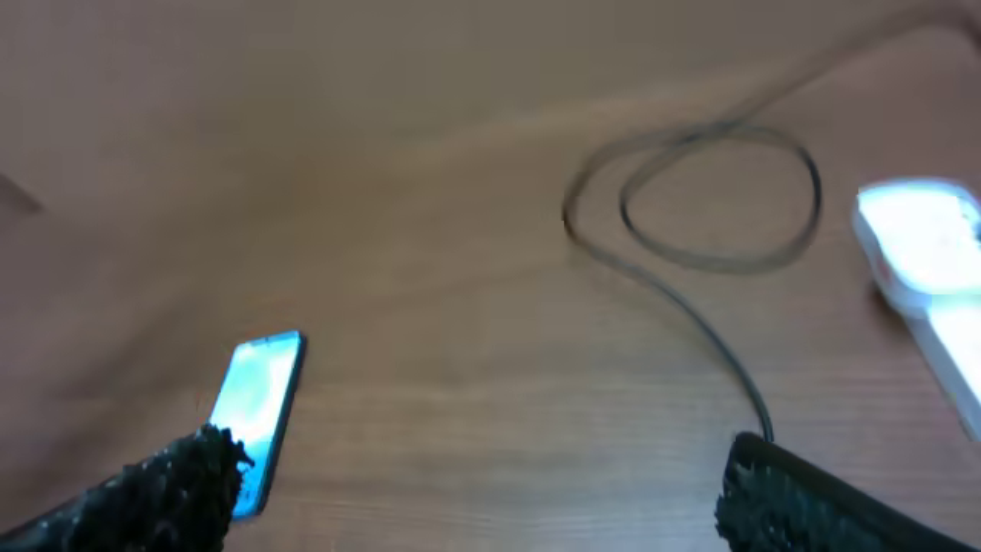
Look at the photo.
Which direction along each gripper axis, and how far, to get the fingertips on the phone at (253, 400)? 19.8 centimetres to the left, then 19.9 centimetres down, then 26.2 centimetres forward.
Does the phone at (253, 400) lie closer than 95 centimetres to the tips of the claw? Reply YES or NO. YES.
